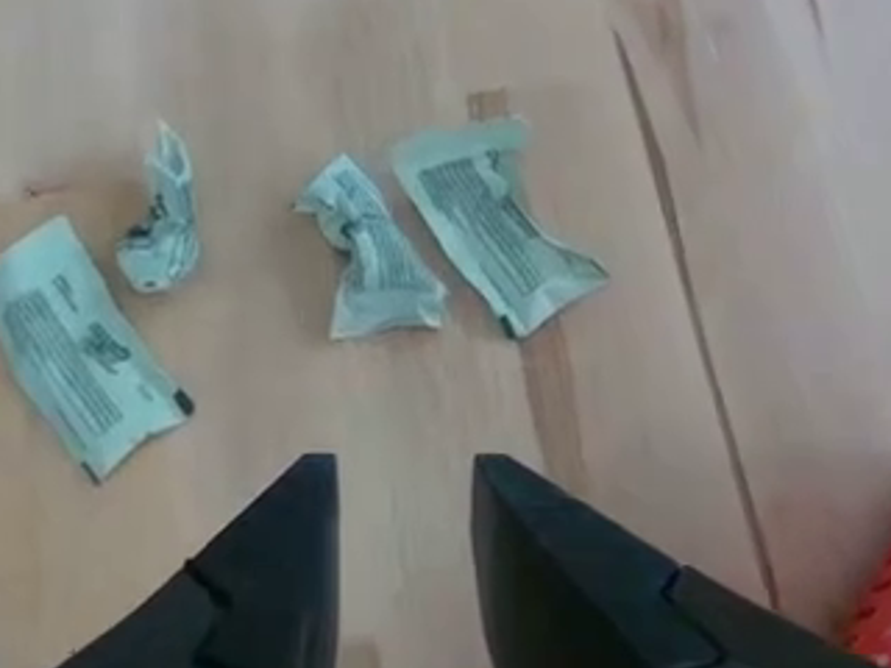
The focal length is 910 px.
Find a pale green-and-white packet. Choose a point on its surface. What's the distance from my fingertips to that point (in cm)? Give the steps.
Where the fingertips would meet: pixel (428, 505), depth ≈ 10.9 cm
Pale green-and-white packet: pixel (109, 399), depth ≈ 21.5 cm
Ahead = object depth - fingertip depth = 21.5 - 10.9 = 10.6 cm
Right of the fingertips ≈ -6.5 cm
Down from the fingertips ≈ -0.7 cm
Total distance = sqrt(ahead^2 + right^2 + down^2) = sqrt(10.6^2 + (-6.5)^2 + (-0.7)^2) = 12.5 cm
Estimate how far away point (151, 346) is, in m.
0.22
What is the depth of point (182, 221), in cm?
22.3
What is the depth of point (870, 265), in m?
0.22
